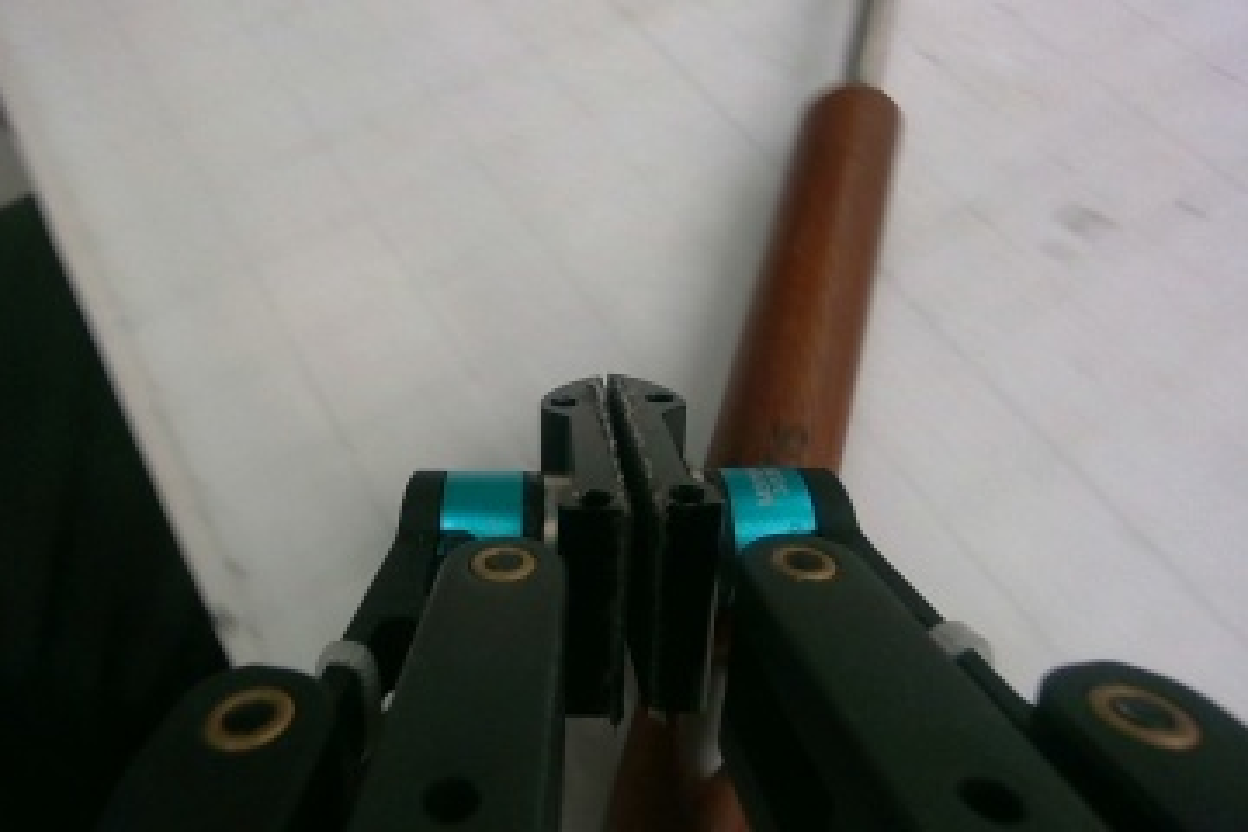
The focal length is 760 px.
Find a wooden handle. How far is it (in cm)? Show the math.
Location: (812, 292)
Opposite edges: (763, 269), (872, 290)
Size in pixels = sqrt((872 - 763)^2 + (290 - 269)^2) = 111 px
True size ≈ 1.8 cm
Distance from the camera = focal length * true size / size in pixels = 760 * 1.8 / 111 = 12.3 cm
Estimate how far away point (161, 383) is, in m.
0.126
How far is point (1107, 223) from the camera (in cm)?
14.0
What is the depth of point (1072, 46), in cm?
16.0
